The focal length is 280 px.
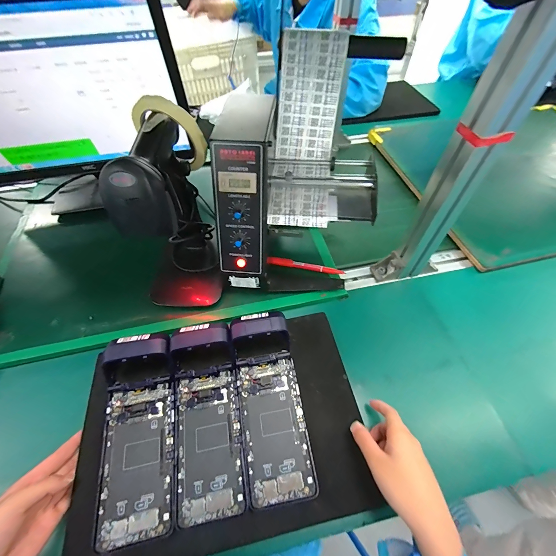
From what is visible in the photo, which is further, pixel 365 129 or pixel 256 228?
pixel 365 129

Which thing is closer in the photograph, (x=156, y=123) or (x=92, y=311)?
(x=156, y=123)

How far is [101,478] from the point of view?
311mm

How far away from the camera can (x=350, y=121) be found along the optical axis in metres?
0.815

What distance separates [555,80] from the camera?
0.871m

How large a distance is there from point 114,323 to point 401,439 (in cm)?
42.3

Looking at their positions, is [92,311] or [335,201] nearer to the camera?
[335,201]

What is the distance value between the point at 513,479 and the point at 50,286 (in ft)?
2.410

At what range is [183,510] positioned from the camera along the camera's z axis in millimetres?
302

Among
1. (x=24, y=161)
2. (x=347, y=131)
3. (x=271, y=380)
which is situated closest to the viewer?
(x=271, y=380)

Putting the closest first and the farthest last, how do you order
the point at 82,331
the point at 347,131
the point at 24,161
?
the point at 82,331 < the point at 24,161 < the point at 347,131

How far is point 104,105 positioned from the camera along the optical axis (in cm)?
46.3

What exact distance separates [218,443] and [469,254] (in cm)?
53.1

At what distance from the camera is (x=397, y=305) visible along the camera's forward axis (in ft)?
1.551

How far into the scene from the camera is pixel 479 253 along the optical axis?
0.513 m

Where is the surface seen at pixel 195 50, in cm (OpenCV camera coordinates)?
(-31.6, -87.1, 105.9)

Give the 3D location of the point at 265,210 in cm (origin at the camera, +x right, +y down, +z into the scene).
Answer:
(-1.7, -9.2, 37.6)

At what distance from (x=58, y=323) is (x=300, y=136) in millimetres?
471

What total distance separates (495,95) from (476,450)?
397mm

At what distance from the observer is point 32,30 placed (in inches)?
14.54

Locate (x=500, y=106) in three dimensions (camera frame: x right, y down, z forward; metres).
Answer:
(0.214, -0.165, 0.266)

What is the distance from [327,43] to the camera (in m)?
0.353

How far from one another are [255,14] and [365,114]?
0.660m
